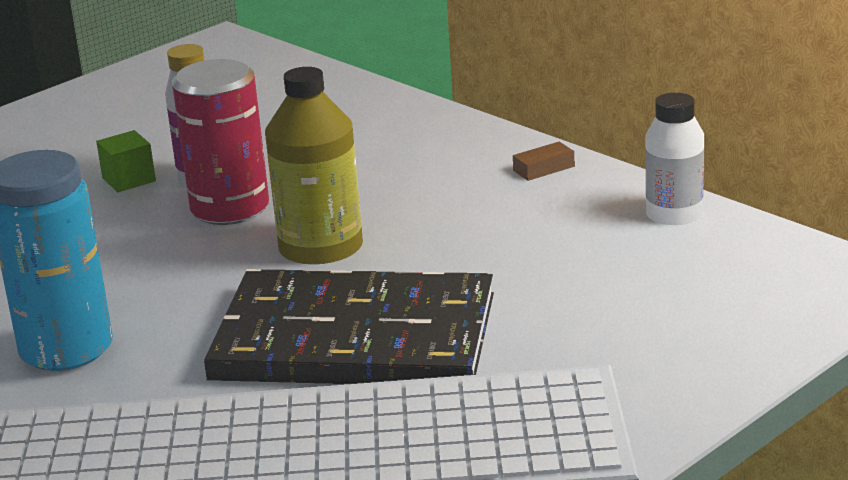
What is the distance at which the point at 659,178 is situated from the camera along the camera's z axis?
137.8 centimetres

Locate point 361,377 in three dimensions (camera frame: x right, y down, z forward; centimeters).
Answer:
(-4.3, 9.5, 121.5)

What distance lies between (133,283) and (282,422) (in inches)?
10.34

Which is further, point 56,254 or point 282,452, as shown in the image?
point 56,254

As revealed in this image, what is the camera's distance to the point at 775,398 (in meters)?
1.170

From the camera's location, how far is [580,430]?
1.123 meters

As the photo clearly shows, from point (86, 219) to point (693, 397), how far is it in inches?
17.04

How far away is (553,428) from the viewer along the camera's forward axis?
3.713ft

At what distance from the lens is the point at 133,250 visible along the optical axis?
1.413 m

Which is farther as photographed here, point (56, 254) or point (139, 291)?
point (139, 291)

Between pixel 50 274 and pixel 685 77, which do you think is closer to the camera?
pixel 50 274

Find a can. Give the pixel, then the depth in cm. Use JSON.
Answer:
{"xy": [221, 141], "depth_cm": 140.2}

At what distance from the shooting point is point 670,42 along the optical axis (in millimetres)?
1860

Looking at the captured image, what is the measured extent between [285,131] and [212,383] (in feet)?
0.695

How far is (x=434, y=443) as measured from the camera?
112.5 centimetres

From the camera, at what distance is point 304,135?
1326 millimetres

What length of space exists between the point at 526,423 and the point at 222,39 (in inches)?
31.26

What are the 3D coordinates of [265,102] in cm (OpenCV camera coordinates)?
(-14.9, -12.9, 165.7)

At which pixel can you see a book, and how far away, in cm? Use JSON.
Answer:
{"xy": [351, 326], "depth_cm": 125.4}
